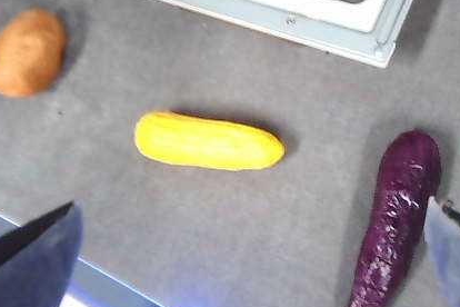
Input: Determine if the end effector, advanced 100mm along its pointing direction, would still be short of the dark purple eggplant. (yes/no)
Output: yes
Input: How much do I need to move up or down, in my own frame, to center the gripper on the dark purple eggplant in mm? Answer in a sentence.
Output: Offset is 131mm down.
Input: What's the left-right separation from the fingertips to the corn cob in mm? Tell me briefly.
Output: About 41mm to the left.
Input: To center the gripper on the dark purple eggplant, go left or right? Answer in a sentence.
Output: It's right for the dark purple eggplant.
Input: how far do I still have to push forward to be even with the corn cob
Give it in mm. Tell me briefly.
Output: Around 261mm forward.
